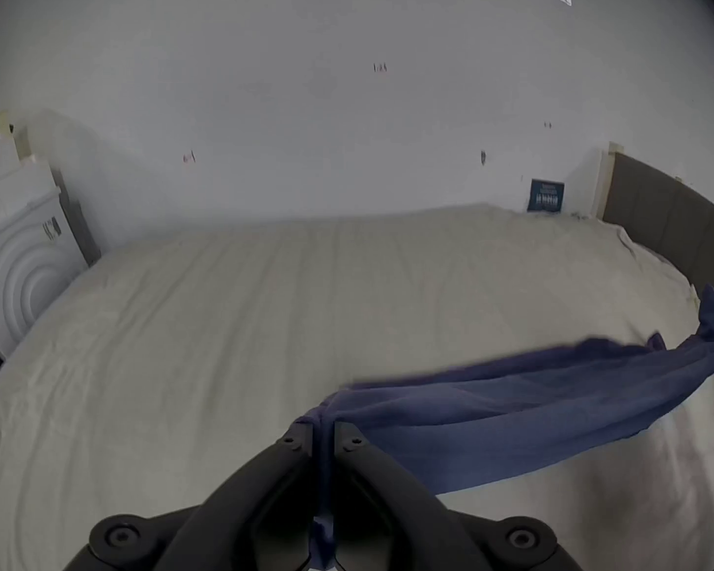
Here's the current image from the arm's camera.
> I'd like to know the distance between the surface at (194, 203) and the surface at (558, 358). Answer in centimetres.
109.1 centimetres
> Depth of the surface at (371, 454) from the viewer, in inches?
3.1 inches
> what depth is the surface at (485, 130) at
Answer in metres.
0.784 metres
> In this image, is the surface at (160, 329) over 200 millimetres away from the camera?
Yes
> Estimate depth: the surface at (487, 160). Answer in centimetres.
84.3 centimetres
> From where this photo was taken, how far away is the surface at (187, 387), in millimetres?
327 millimetres
